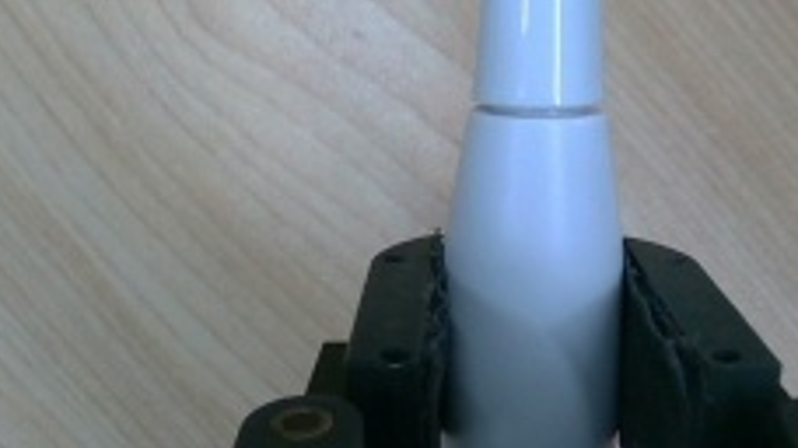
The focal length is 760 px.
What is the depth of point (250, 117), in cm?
15.5
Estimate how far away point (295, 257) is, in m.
0.154
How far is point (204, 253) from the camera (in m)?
0.153
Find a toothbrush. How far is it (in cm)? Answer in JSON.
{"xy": [533, 260], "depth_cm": 8.8}
